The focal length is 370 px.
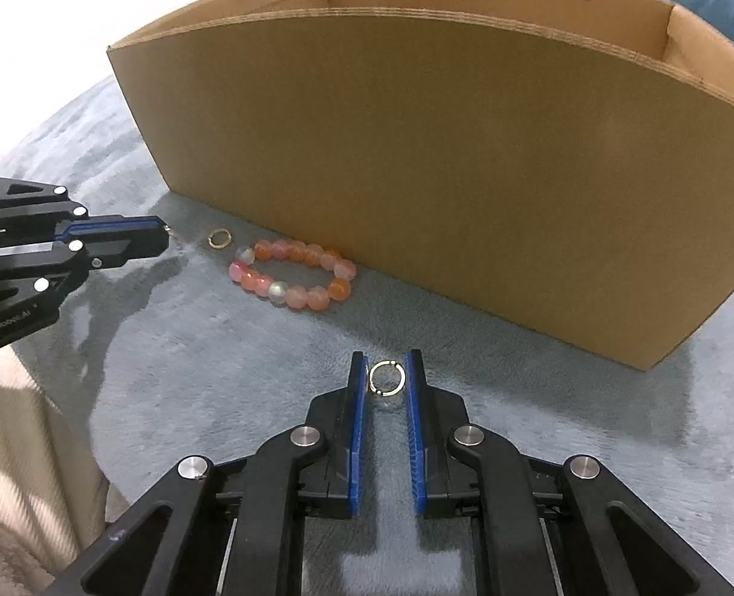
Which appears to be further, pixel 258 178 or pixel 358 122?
pixel 258 178

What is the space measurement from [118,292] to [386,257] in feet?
0.489

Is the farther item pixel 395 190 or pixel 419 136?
pixel 395 190

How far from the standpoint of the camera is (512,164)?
8.1 cm

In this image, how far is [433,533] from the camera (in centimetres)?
9.9

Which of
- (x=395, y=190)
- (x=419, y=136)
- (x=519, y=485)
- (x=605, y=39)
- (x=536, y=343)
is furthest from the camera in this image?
(x=605, y=39)

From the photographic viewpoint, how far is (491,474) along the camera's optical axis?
2.62 inches

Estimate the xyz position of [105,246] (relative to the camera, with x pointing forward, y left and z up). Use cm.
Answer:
(13.9, 12.1, 2.1)

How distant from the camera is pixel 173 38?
0.323 ft

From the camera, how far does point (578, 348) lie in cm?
12.8

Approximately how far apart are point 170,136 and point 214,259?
0.070 m

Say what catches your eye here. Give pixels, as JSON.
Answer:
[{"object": "ring", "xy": [219, 239]}]

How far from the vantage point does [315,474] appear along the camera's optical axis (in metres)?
0.073

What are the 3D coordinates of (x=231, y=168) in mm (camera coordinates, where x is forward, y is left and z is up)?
(154, 62, 57)

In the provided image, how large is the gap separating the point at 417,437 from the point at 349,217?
0.085 meters

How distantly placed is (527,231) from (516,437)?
0.229ft

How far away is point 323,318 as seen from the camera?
5.98 inches

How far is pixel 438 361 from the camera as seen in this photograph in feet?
0.441
